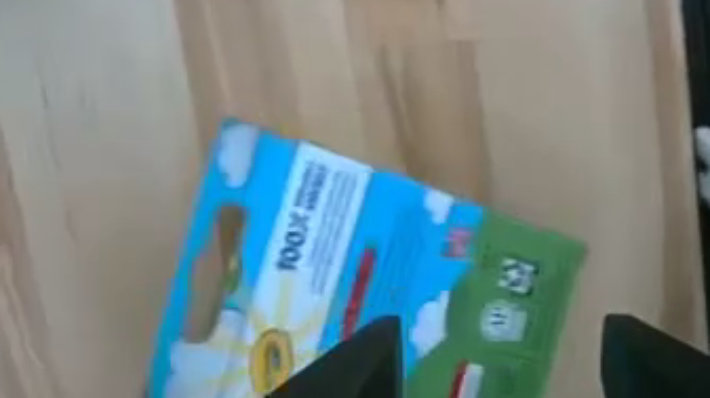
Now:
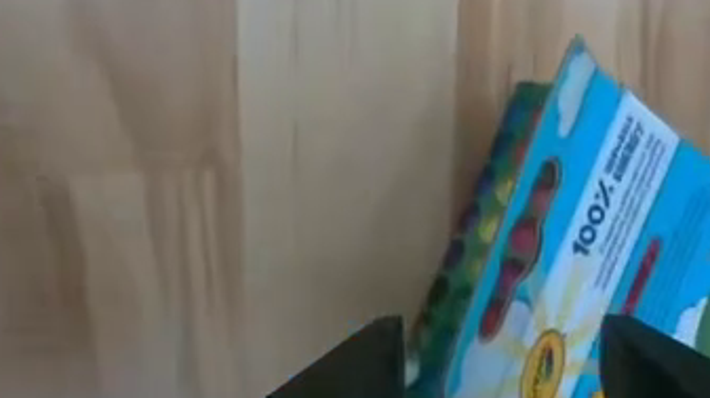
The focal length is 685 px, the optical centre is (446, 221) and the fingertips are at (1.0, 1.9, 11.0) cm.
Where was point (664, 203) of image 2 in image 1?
[369, 221]
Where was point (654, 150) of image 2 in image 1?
[344, 182]
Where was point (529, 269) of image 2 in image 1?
[232, 286]
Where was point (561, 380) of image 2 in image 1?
[293, 367]
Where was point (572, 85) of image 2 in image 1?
[233, 149]
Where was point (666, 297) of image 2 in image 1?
[398, 294]
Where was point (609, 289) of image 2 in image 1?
[328, 293]
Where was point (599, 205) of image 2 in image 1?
[296, 231]
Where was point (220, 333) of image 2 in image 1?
[33, 359]
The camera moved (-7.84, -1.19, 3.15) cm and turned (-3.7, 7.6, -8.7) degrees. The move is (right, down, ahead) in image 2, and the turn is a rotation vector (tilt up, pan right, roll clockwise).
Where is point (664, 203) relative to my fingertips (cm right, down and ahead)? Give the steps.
Match in image 1: (369, 221)
Lens distortion: small
With the camera's turn undone = (369, 221) rotated by (3.7, -7.6, 8.7) degrees = (279, 157)
Parallax in x = 279 - 664 = -385 px
Pixels from centre = 279 - 446 = -167 px
Depth = (focal length × move right - pixels from centre × move ahead) / parallax = (685 × (-7.84) - (-167) × 3.15) / (-385) = (-5370.4 - (-526.05)) / (-385) = -4844.35 / (-385) = 12.6 cm
Right of the camera = (x - centre x) × depth / focal length = (664 - 446) × 12.6 / 685 = 4.0 cm
Down from the camera = (y - centre y) × depth / focal length = (203 - 221) × 12.6 / 685 = -0.3 cm
Offset = (right, down, depth) - fingertips = (4.0, -0.3, 12.6) - (1.0, 1.9, 11.0) = (3.0, -2.2, 1.6) cm
Would the fingertips close on that exact spot? no
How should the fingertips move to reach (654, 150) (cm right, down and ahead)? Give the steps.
Match in image 1: (344, 182)
Lens distortion: small
With the camera's turn undone = (344, 182) rotated by (3.7, -7.6, 8.7) degrees = (259, 113)
Parallax in x = 259 - 654 = -395 px
Pixels from centre = 259 - 446 = -187 px
Depth = (focal length × move right - pixels from centre × move ahead) / parallax = (685 × (-7.84) - (-187) × 3.15) / (-395) = (-5370.4 - (-589.05)) / (-395) = -4781.35 / (-395) = 12.1 cm
Right of the camera = (x - centre x) × depth / focal length = (654 - 446) × 12.1 / 685 = 3.7 cm
Down from the camera = (y - centre y) × depth / focal length = (150 - 221) × 12.1 / 685 = -1.3 cm
Offset = (right, down, depth) - fingertips = (3.7, -1.3, 12.1) - (1.0, 1.9, 11.0) = (2.7, -3.2, 1.1) cm
Would the fingertips close on that exact spot? no
